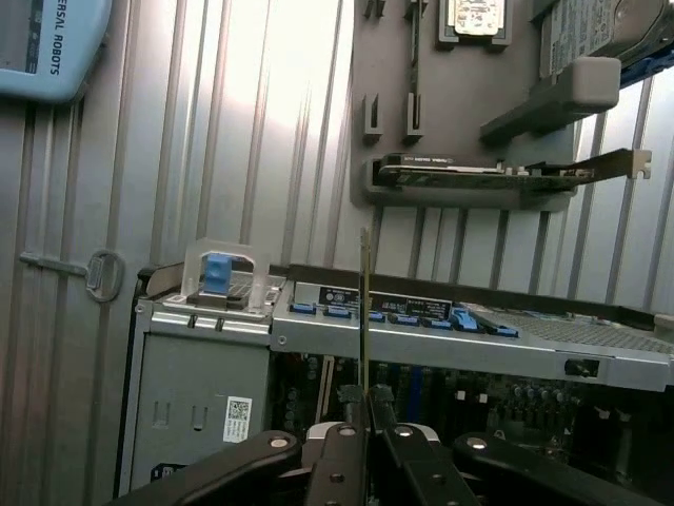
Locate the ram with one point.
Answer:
(363,316)

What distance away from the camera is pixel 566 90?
0.25m

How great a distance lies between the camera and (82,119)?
36.4cm

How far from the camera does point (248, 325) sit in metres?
0.22

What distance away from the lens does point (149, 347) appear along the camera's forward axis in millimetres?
217

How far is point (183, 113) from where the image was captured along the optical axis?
369 mm

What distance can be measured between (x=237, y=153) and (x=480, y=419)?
0.33 meters

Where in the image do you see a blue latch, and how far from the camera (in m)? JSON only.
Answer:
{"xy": [217, 273], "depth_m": 0.220}

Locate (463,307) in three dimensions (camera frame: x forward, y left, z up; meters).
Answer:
(0.355, -0.110, -0.042)

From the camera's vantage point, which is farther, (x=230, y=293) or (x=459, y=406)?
(x=459, y=406)

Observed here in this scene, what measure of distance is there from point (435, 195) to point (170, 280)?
24.3 cm

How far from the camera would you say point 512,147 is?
0.38 metres

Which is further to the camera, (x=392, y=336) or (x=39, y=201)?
(x=39, y=201)

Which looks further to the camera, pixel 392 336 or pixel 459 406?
pixel 459 406

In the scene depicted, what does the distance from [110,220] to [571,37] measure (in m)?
0.42

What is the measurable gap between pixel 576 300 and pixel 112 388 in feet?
1.44

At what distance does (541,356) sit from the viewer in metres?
0.23

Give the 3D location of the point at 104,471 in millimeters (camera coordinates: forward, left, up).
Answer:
(383, 216, -199)

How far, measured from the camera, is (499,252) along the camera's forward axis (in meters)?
0.39
